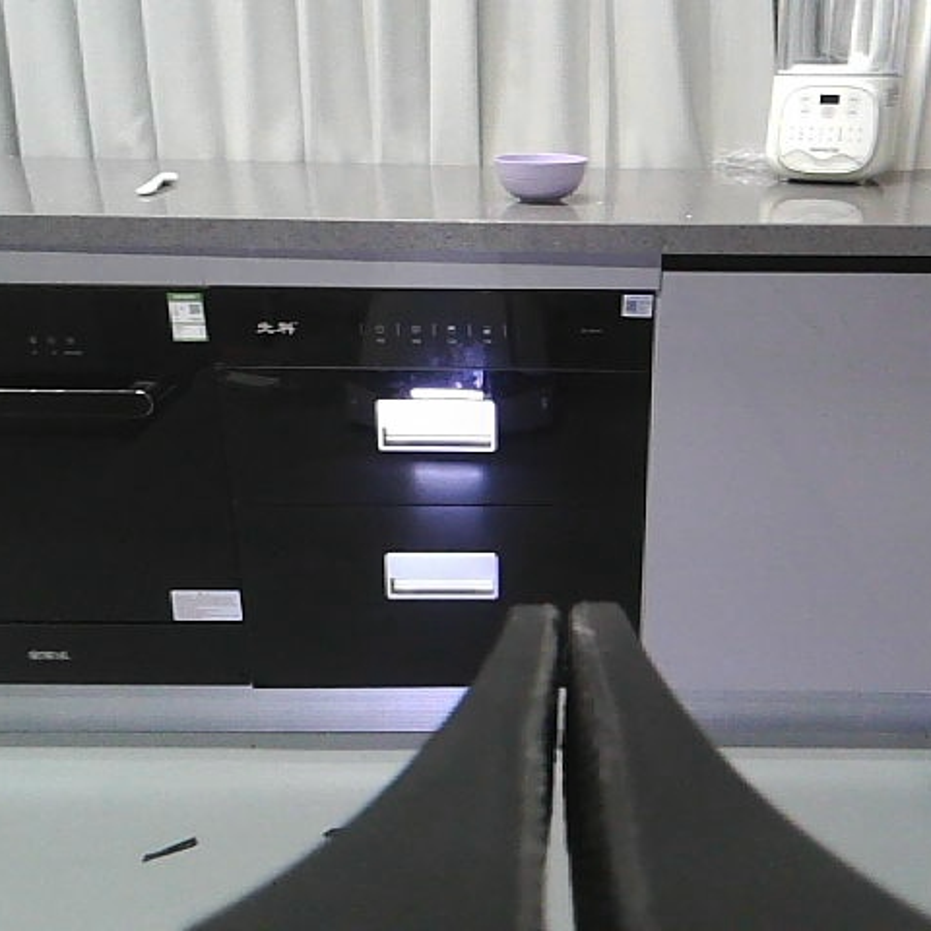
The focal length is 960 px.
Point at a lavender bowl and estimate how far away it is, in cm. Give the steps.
Pixel: (532, 175)
Endpoints: (499, 178), (580, 178)
Apparent size = 580 - 499 = 81 px
Real size ≈ 11.2 cm
Distance = focal length × real size / apparent size = 960 × 11.2 / 81 = 132.7 cm
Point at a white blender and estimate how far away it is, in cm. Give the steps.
Pixel: (836, 47)
Endpoints: (773, 83), (899, 94)
Apparent size = √((899 - 773)² + (94 - 83)²) = 126 px
Real size ≈ 19.3 cm
Distance = focal length × real size / apparent size = 960 × 19.3 / 126 = 147.0 cm
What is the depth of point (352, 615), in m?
1.44
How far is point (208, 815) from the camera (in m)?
1.39
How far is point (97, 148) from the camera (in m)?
1.79
